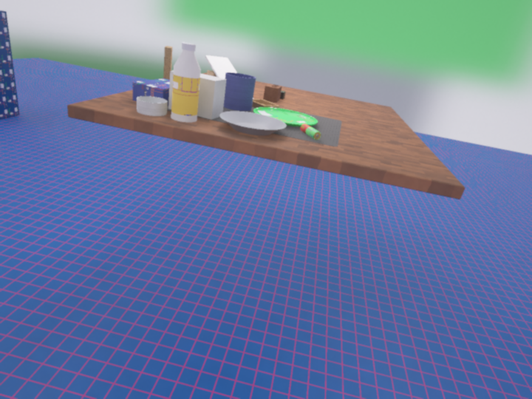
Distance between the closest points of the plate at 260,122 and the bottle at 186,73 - 5 cm
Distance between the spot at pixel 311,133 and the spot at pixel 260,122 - 13 cm
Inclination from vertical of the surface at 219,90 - 0 deg
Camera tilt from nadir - 65 deg
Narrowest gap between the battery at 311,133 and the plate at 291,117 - 2 cm
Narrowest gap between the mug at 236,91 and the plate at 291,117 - 2 cm
